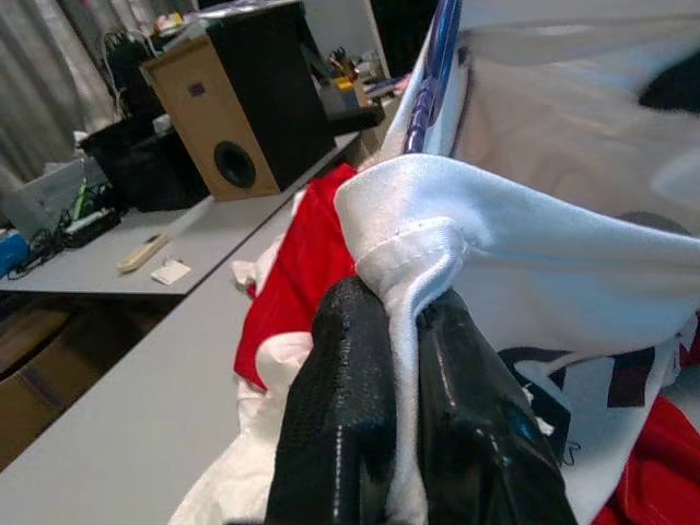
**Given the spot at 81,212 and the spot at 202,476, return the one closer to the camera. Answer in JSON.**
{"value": "spot at 202,476"}

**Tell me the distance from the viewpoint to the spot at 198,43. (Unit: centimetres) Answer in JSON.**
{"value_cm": 83.3}

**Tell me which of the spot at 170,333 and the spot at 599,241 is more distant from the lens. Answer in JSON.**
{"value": "spot at 170,333"}

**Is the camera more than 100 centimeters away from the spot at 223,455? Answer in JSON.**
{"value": false}

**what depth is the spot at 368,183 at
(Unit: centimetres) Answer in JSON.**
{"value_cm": 8.2}

